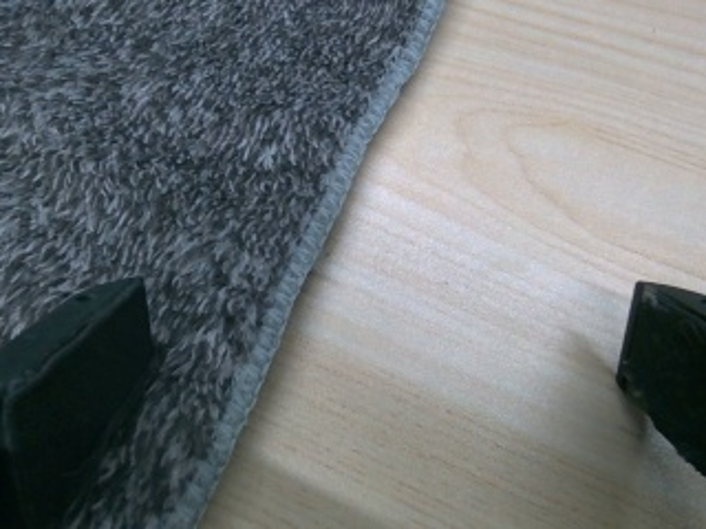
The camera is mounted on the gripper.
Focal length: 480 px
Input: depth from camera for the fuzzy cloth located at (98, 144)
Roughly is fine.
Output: 4 inches
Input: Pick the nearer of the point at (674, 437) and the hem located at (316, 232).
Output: the point at (674, 437)
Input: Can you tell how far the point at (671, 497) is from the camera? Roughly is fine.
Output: 4 inches
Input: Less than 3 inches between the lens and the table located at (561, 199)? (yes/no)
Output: no
